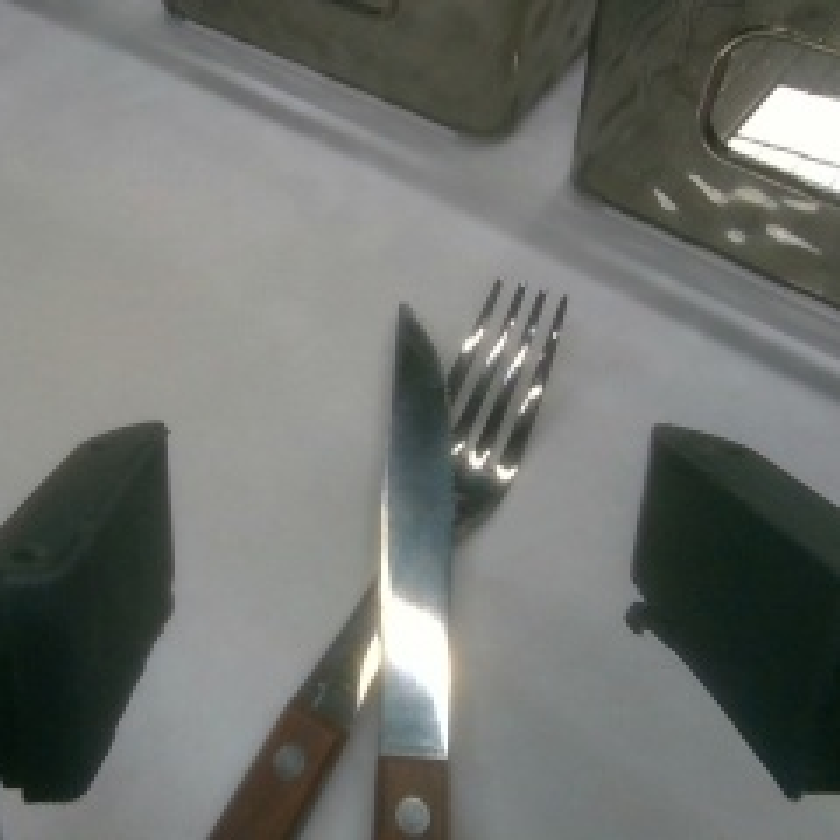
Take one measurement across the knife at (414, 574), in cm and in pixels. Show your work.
Real size ≈ 1.4 cm
Edges: (378, 573), (448, 575)
Size in the image = sqrt((448 - 378)^2 + (575 - 573)^2) = 70 px
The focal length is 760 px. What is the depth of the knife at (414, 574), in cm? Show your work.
Depth = focal length * real size / size in the image = 760 * 1.4 / 70 = 15.2 cm
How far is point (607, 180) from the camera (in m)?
0.202
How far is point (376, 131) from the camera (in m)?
0.237
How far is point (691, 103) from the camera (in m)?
0.170
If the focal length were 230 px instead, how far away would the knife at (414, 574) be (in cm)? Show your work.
Depth = focal length * real size / size in the image = 230 * 1.4 / 70 = 4.6 cm
